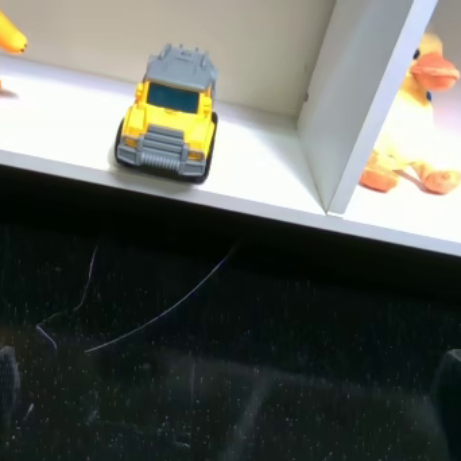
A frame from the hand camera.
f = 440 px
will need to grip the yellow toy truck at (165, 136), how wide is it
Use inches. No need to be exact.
2
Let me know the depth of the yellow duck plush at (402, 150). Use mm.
356
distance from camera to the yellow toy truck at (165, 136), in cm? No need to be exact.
26
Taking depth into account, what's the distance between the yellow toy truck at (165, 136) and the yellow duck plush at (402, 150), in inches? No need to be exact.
8
